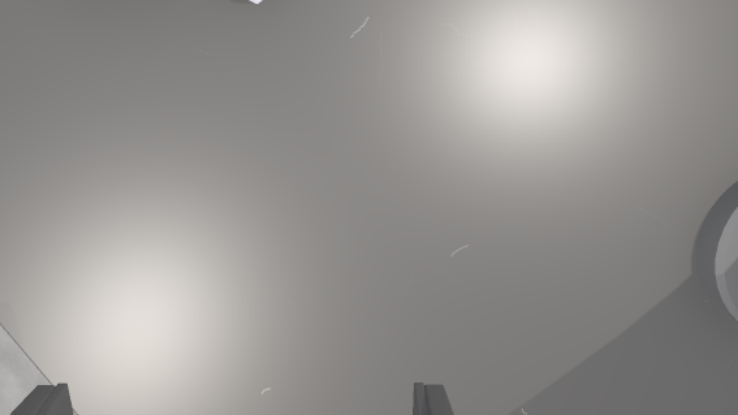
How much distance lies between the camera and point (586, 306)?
35.2cm

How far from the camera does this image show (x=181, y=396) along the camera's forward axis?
0.34 m

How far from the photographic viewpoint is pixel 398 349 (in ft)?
1.14

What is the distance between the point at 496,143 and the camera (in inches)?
12.99

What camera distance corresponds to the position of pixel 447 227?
1.104 feet

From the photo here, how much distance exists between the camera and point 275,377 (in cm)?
34.5

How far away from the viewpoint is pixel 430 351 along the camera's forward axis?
35.0 centimetres

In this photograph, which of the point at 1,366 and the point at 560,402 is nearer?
the point at 560,402

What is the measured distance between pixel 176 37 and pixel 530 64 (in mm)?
170

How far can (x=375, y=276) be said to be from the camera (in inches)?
13.33

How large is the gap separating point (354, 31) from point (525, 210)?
0.407 ft

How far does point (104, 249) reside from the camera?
324 mm

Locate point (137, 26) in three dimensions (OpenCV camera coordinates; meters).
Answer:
(-0.107, -0.084, 0.304)

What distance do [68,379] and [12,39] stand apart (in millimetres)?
169

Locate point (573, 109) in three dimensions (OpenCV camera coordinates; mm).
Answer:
(102, -49, 330)

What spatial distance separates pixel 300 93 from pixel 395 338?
136 millimetres

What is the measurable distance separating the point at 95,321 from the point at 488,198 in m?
0.21

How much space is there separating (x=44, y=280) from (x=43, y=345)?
34 mm

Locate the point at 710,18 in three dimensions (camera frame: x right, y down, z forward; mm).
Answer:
(168, -93, 327)
